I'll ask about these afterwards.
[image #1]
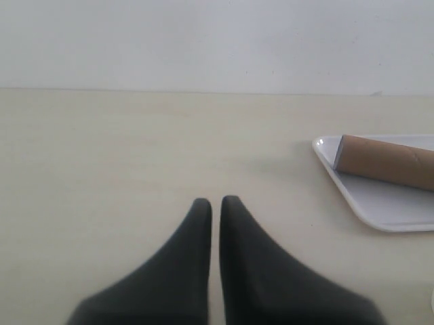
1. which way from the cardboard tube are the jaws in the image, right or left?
Left
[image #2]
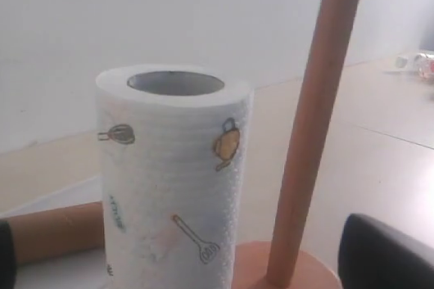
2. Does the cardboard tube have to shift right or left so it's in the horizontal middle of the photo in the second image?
Right
